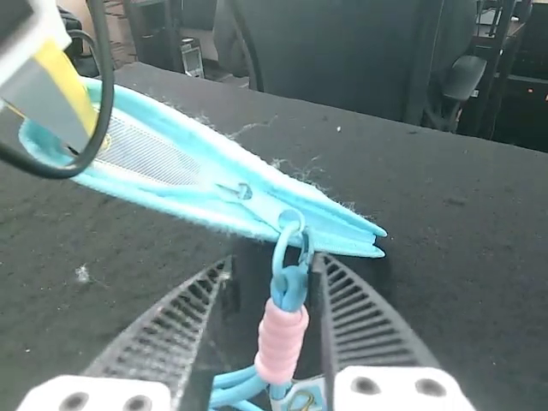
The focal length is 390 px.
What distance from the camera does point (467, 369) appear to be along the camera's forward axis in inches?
8.30

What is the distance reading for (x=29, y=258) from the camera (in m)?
0.285

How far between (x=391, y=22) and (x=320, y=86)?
0.164m

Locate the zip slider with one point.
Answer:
(291, 223)

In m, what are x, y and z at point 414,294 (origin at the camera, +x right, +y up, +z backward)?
(0.086, -0.057, -0.249)

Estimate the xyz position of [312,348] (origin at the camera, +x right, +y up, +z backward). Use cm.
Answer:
(1.8, -8.3, -22.4)

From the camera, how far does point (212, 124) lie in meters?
0.439

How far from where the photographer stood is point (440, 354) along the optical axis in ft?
0.716

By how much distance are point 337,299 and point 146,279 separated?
0.194 metres

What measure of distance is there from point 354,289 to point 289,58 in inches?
26.87

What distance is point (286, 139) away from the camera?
406 millimetres

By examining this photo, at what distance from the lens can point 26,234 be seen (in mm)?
307

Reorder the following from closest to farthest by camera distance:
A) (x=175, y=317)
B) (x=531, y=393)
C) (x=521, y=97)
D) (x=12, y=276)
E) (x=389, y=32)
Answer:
(x=175, y=317) → (x=531, y=393) → (x=12, y=276) → (x=389, y=32) → (x=521, y=97)

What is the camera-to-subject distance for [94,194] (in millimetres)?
344

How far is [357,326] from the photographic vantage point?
97 mm

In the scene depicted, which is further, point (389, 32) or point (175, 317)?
point (389, 32)

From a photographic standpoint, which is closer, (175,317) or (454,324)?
(175,317)

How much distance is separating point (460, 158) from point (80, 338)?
1.119 ft

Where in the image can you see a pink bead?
(282,338)
